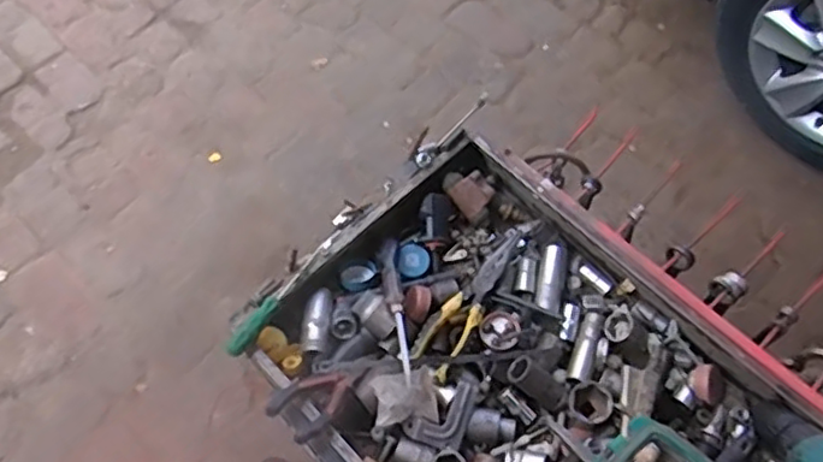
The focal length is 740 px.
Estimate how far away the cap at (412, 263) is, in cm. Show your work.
Edges: (414, 242), (414, 279)
Physical span across the view ~ 4.0 cm
Span in pixels = 279 - 242 = 37 px
Depth = focal length * physical span / span in pixels = 740 * 4.0 / 37 = 80.0 cm
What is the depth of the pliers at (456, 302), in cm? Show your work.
Edges: (516, 230), (415, 360)
Physical span across the view ~ 17.2 cm
Span in pixels = sqrt((516 - 415)**2 + (360 - 230)**2) = 165 px
Depth = focal length * physical span / span in pixels = 740 * 17.2 / 165 = 77.1 cm
